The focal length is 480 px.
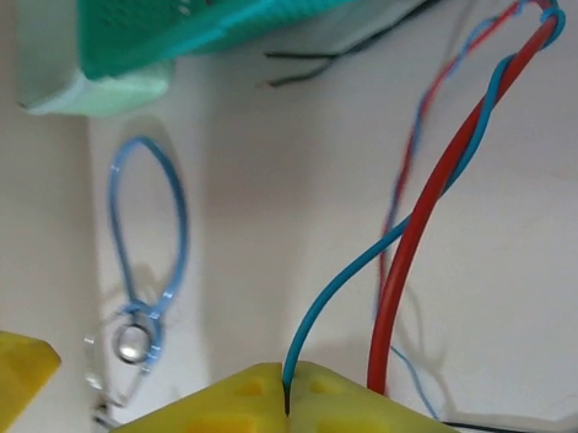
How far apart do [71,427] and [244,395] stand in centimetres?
70.7

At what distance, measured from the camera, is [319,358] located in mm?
356

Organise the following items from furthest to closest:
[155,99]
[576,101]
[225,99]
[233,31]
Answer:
[155,99]
[225,99]
[233,31]
[576,101]

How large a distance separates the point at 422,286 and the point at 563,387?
88 mm

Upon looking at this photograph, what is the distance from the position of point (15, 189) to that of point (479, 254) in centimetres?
60.0

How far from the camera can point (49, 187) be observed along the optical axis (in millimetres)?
664

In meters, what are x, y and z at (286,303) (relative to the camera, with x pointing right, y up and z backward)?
(-0.002, -0.069, -0.381)

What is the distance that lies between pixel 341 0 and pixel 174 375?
0.401 meters

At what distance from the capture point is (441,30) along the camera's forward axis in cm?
27.6

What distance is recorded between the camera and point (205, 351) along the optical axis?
1.536 feet

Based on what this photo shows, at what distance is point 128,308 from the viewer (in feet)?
1.849

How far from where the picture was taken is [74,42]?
17.72 inches

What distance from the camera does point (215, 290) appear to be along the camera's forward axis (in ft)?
1.481

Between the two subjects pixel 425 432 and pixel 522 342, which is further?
pixel 522 342

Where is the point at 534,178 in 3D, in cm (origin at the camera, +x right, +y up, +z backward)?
(12.3, 1.9, -24.3)

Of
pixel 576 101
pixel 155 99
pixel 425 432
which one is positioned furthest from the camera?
pixel 155 99

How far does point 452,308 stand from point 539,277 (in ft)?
0.172

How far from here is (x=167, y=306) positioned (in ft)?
1.691

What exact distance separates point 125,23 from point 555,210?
0.355 meters

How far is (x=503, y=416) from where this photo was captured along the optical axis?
26.0 cm

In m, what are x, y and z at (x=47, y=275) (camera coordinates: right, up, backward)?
(-0.332, -0.081, -0.653)

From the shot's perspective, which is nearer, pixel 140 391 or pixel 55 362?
pixel 55 362

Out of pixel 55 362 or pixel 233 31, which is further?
pixel 233 31
